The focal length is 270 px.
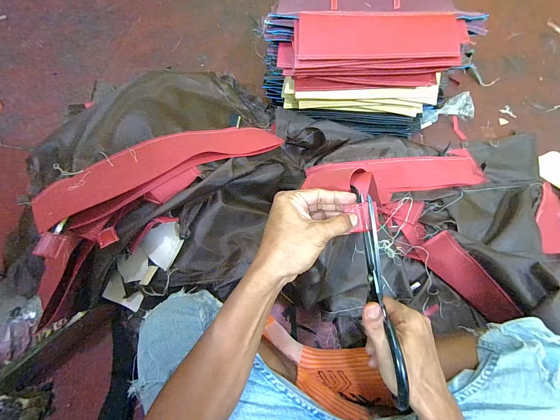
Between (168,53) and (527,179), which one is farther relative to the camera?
(168,53)

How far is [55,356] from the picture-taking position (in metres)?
0.509

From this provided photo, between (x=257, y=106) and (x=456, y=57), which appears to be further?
(x=257, y=106)

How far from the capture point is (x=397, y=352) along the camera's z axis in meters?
0.258

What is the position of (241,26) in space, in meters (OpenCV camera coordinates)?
(-0.131, -0.630, 0.932)

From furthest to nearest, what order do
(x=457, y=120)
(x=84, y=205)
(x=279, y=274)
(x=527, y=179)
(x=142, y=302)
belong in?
(x=457, y=120), (x=527, y=179), (x=142, y=302), (x=84, y=205), (x=279, y=274)

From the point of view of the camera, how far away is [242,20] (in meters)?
0.945

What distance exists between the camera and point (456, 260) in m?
0.520

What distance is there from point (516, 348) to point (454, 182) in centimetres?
40.1

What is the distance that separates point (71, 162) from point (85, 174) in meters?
0.041

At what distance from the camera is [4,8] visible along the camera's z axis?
1.006 m

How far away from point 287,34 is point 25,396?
33.04 inches

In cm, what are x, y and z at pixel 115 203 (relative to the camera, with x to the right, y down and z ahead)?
(-23.7, -1.0, 39.0)

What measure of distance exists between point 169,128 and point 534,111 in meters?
0.966

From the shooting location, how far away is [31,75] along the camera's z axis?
833 millimetres

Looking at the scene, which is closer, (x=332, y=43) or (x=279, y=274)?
(x=279, y=274)

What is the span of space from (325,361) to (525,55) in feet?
3.441

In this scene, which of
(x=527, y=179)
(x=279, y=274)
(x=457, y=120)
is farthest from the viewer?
(x=457, y=120)

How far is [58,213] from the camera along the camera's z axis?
14.31 inches

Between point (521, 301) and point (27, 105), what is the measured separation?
1.293 m

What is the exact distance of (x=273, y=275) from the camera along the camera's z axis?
26.2 centimetres

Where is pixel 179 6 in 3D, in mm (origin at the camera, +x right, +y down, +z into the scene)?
(-368, -742, 988)

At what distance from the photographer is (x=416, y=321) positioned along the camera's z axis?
0.968 ft
